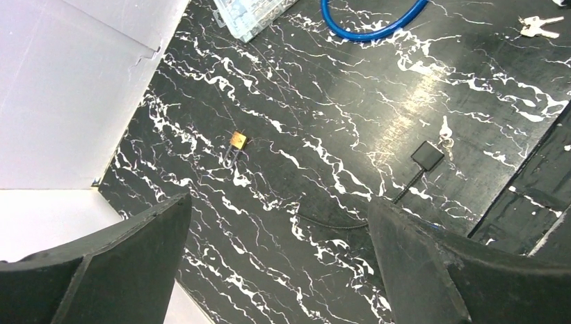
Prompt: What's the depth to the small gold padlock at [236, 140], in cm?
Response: 57.6 cm.

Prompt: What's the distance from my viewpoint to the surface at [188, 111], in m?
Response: 0.647 m.

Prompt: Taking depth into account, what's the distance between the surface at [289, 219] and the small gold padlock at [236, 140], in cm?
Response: 18.2 cm.

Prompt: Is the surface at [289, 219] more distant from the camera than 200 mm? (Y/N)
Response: Y.

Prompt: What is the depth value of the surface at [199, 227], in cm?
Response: 60.5 cm.

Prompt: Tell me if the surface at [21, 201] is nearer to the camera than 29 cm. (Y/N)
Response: N.

